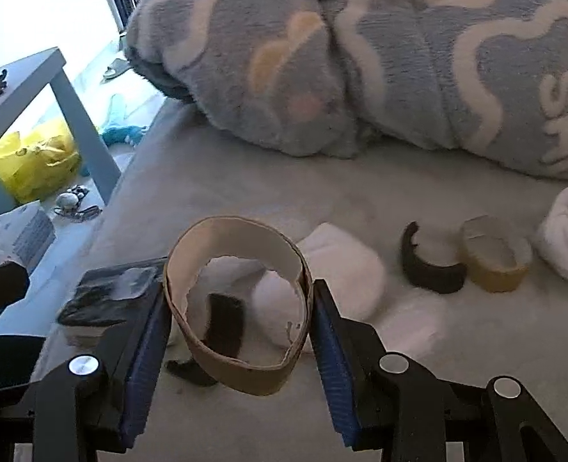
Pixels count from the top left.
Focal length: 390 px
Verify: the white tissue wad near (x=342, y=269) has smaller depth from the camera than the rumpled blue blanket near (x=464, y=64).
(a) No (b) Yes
(b)

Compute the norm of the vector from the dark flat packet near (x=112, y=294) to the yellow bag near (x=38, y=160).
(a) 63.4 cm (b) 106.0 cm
(b)

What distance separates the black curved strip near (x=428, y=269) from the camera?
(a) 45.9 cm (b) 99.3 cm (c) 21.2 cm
(c)

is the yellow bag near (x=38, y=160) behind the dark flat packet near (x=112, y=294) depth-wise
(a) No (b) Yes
(b)

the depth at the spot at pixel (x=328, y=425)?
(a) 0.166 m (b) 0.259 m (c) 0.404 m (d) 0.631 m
(a)

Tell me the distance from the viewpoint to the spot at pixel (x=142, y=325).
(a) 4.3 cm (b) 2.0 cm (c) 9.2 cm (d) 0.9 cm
(c)

